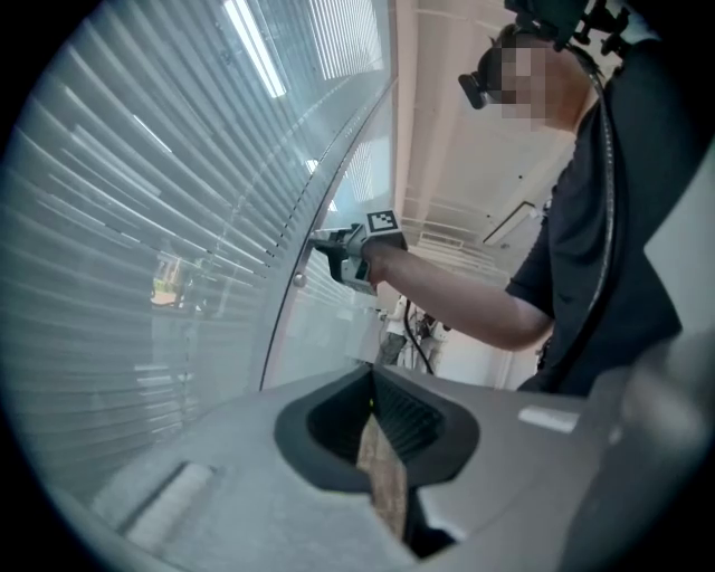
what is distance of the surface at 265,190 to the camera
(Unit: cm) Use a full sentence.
The estimated depth of the surface at 265,190 from the camera is 24.3 centimeters.
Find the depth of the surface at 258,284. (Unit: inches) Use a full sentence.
Seen from the camera, the surface at 258,284 lies at a depth of 11.3 inches.
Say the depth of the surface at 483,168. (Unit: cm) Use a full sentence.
The range from the camera to the surface at 483,168 is 184.9 centimeters.
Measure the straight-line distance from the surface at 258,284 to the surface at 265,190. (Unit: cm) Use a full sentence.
The estimated distance from the surface at 265,190 to the surface at 258,284 is 16.9 centimeters.
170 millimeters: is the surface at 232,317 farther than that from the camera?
yes
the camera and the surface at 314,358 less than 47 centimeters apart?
no
